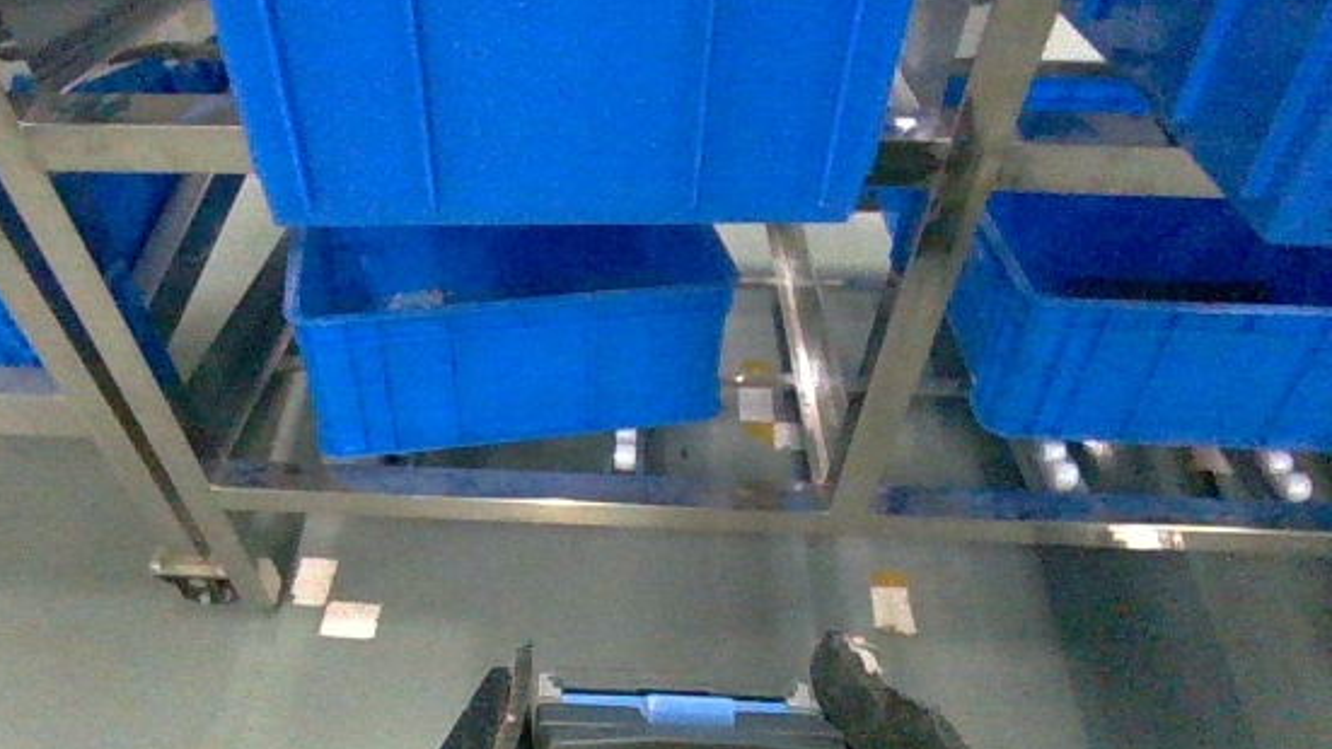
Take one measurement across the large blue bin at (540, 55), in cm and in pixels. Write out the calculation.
Physical span ≈ 32.2 cm
Edges: (226, 55), (898, 55)
Apparent span = 898 - 226 = 672 px
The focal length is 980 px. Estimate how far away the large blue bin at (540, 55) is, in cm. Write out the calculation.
Depth = focal length * physical span / apparent span = 980 * 32.2 / 672 = 47.0 cm
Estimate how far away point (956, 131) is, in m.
0.626
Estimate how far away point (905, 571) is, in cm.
123.9
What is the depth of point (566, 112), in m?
0.482
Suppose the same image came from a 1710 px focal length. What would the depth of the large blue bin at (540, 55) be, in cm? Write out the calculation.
Depth = focal length * physical span / apparent span = 1710 * 32.2 / 672 = 81.9 cm
